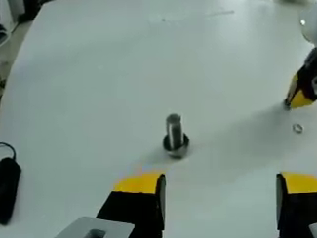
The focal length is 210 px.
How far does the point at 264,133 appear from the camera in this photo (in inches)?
11.60

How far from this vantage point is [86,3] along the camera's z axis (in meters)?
0.762

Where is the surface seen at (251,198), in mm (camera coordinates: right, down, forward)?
(112, 108, 234)

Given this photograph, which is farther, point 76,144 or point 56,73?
point 56,73

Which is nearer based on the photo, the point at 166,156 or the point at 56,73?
the point at 166,156

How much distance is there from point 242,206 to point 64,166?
0.849ft

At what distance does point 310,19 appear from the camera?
176 millimetres

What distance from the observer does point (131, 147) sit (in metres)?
0.307

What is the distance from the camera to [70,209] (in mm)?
251

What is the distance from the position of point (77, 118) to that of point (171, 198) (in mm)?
212

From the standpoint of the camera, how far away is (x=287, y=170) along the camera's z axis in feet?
0.815

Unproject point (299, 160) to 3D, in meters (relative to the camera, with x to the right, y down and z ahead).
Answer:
(0.204, 0.071, 0.253)

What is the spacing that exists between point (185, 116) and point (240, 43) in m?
0.281

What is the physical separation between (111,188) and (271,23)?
648mm

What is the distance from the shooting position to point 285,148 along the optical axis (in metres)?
0.271

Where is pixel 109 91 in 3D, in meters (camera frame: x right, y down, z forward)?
(-0.095, -0.048, 0.389)

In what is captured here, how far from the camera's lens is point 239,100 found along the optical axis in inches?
13.58

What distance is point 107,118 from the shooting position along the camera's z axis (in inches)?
13.68

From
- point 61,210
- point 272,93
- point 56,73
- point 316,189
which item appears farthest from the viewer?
point 56,73

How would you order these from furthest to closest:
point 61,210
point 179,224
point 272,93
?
point 272,93 → point 61,210 → point 179,224

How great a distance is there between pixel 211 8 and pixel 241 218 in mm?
664

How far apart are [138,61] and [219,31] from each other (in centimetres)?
24.9

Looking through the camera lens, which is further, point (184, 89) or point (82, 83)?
point (82, 83)
